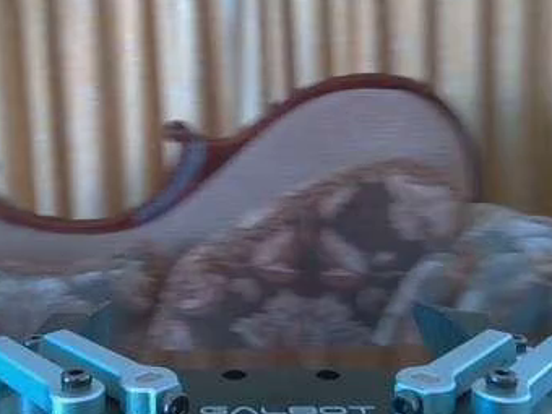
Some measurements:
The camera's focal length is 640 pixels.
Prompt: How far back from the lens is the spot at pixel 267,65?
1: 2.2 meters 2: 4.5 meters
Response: 1: 2.2 meters

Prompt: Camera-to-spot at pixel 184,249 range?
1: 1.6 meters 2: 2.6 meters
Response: 1: 1.6 meters

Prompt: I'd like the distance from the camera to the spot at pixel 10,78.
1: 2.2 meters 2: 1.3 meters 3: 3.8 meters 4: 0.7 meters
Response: 1: 2.2 meters

